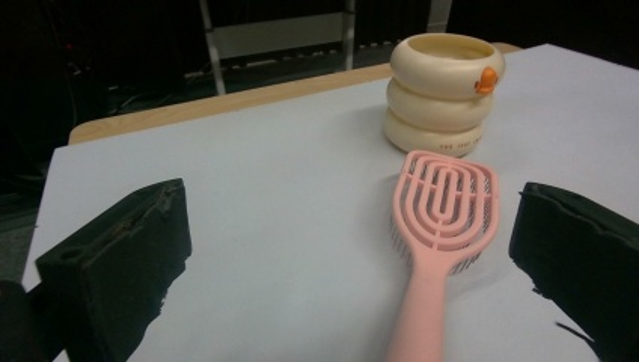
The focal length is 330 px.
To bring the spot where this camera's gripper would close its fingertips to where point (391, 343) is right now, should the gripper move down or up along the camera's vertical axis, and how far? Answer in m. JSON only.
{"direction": "down", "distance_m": 0.077}

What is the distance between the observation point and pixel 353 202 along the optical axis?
28.4 centimetres

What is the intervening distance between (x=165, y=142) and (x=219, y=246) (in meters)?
0.171

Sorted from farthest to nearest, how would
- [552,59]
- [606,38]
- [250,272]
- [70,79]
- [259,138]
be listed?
[70,79]
[606,38]
[552,59]
[259,138]
[250,272]

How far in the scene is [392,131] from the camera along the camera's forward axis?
337 millimetres

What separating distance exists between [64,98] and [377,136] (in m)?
1.300

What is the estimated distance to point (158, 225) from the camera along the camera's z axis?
7.4 cm

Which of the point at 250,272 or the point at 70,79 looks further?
the point at 70,79

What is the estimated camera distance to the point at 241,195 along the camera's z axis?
0.292m

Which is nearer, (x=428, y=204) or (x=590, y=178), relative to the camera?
(x=428, y=204)

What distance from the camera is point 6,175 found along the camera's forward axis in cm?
113.1

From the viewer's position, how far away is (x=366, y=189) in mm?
298

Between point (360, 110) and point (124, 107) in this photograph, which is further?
point (124, 107)

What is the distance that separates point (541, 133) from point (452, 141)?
14.0 cm

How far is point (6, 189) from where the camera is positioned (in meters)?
1.155

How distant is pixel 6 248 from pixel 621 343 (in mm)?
1406

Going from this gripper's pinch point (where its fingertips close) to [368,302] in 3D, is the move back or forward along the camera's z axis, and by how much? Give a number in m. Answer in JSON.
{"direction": "forward", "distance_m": 0.099}

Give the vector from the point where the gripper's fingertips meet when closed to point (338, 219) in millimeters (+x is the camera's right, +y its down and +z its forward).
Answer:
(6, 24, 155)

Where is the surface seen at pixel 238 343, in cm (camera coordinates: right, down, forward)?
(-4.8, 9.6, 19.3)

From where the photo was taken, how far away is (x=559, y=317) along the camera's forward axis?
20.3cm

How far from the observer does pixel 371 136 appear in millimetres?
367

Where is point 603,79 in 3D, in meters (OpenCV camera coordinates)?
(0.421, -0.151, 0.481)

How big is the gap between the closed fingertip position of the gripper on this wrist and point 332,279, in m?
0.128

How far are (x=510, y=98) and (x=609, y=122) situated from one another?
0.110 meters

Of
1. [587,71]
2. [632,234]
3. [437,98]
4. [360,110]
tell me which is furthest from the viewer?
[587,71]

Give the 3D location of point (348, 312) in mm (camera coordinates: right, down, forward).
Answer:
(19, 83, 207)

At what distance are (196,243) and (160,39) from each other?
1650 millimetres
